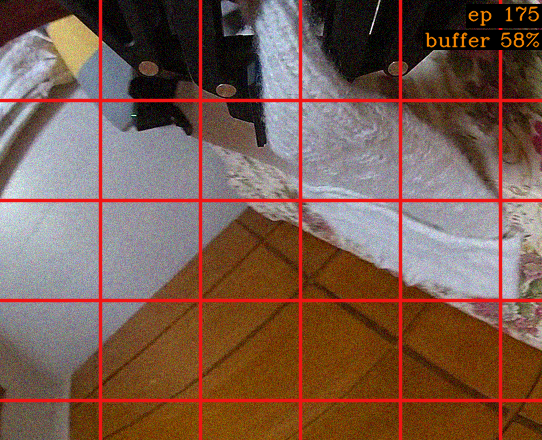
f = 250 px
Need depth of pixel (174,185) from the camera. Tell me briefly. From the viewpoint of this photo, pixel (174,185) is 1271mm away.
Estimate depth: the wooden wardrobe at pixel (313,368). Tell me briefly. The wooden wardrobe at pixel (313,368) lies at roughly 585mm from the camera.
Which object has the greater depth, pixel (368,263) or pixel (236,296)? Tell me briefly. In this photo, of pixel (368,263) and pixel (236,296), the more distant one is pixel (236,296).
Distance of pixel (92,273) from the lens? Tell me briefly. In this image, the depth of pixel (92,273) is roughly 1151mm.
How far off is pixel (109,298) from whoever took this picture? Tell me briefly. The z-distance from the camera to pixel (109,298) is 1221mm.
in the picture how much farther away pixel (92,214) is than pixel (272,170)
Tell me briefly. The depth of pixel (92,214) exceeds that of pixel (272,170) by 335mm.
